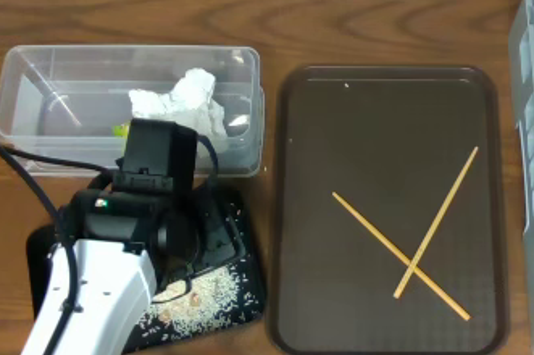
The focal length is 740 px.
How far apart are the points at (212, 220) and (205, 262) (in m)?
0.042
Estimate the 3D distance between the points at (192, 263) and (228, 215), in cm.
7.6
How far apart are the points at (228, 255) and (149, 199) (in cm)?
17.4
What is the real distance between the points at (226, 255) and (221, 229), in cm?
2.6
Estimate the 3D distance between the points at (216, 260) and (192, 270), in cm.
2.5
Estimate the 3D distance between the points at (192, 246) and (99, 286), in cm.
17.5
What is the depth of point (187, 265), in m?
0.689
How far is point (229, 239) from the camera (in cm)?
72.2
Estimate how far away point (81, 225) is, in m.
0.536
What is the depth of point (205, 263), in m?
0.721
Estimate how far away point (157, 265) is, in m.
0.559
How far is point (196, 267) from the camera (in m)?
0.716
